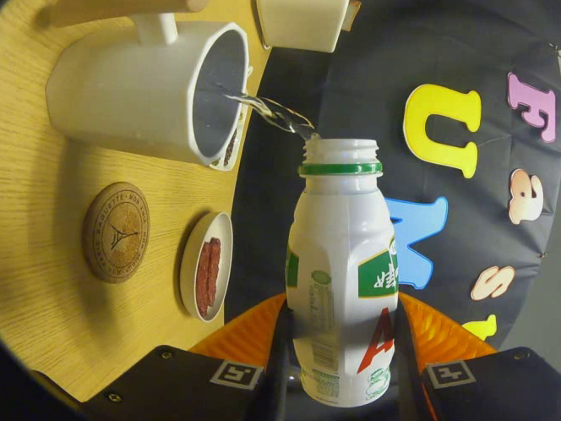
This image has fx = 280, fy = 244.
### Which lies at a shorter distance from the camera: the spot at pixel 235,58 or the round cork coaster at pixel 115,232? Format: JSON
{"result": "spot at pixel 235,58"}

### Looking at this photo, is the spot at pixel 126,97 farther from the camera than the cream box-shaped appliance at pixel 304,8? Format: JSON
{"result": false}

### Camera-to-spot at pixel 528,233 range, in cm? Format: JSON
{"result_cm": 65.1}

### Given the spot at pixel 353,251 and the spot at pixel 290,182, return the one closer to the camera. Format: JSON
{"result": "spot at pixel 353,251"}

### In this image, is the spot at pixel 415,202 over 30 centimeters away from the camera? Format: JSON
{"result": true}

### Is the spot at pixel 318,302 nearer than 20 centimeters to the camera or not? Format: JSON
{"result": true}

